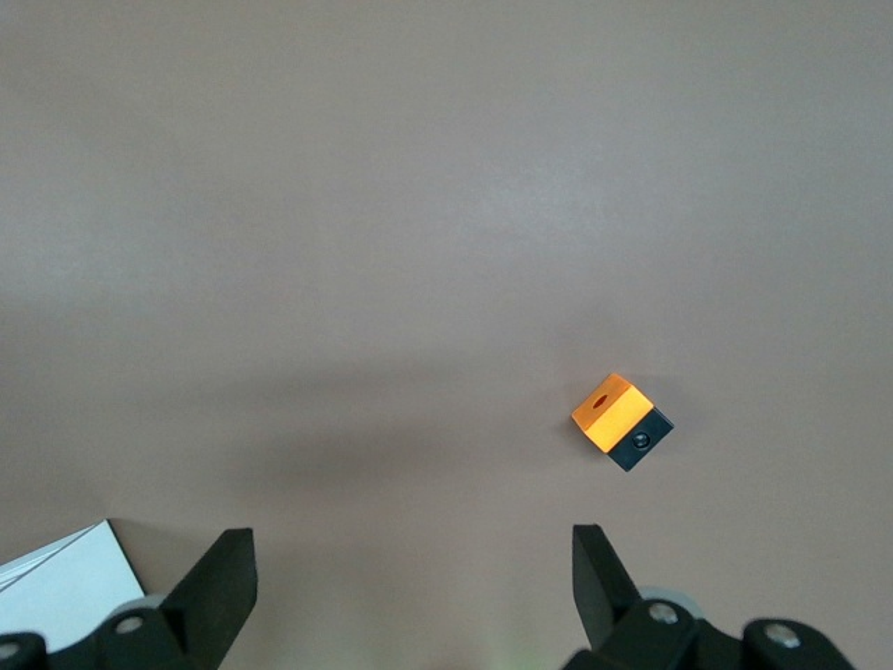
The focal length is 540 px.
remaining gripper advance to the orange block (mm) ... 390
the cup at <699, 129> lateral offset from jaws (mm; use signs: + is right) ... no cup in this image
